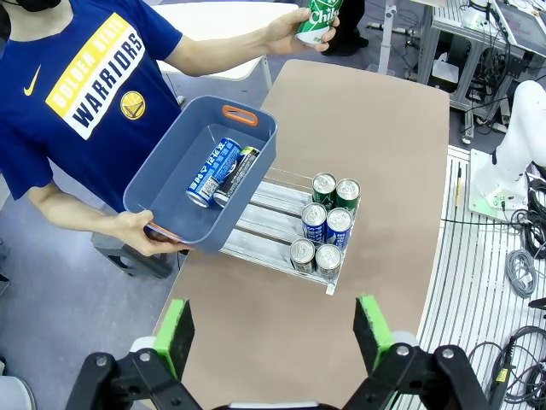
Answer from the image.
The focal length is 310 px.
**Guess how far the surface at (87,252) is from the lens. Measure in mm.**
1838 millimetres

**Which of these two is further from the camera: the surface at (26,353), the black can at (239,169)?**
the surface at (26,353)

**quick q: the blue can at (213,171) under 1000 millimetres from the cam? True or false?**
true

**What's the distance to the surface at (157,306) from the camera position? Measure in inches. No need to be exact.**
64 inches

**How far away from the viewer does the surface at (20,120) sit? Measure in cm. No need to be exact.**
42 centimetres

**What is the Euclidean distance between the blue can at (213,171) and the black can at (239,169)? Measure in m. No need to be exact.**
0.05 metres

